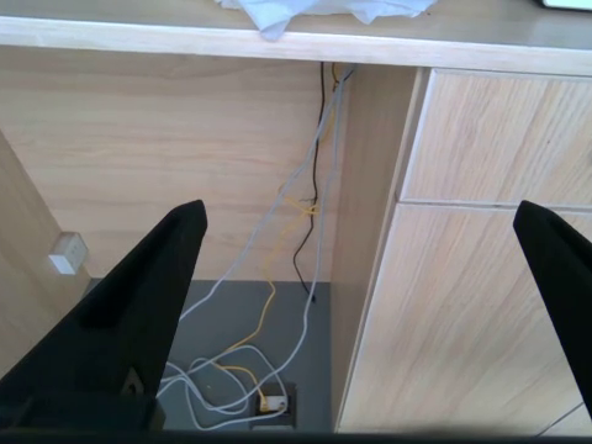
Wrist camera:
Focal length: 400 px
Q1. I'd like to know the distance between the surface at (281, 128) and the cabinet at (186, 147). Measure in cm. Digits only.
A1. 22.8

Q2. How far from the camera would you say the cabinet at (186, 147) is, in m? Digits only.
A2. 0.975

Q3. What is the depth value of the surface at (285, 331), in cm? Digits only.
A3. 119.9

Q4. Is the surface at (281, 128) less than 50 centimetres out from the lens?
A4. Nope

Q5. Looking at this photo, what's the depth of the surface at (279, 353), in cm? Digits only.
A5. 115.7

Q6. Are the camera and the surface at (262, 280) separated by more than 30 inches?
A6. Yep

